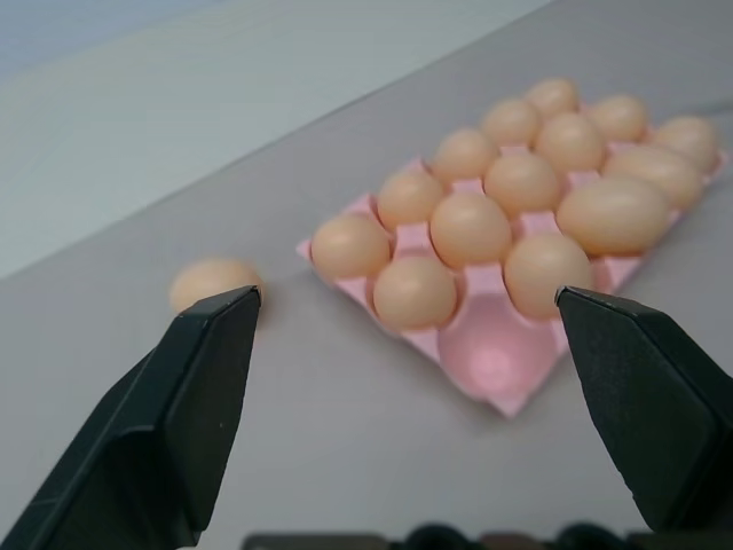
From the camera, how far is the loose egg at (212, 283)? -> About 8.6 inches
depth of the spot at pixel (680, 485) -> About 2.6 inches
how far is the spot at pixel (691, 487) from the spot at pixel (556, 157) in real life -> About 8.8 inches
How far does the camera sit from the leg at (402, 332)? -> Leg not visible
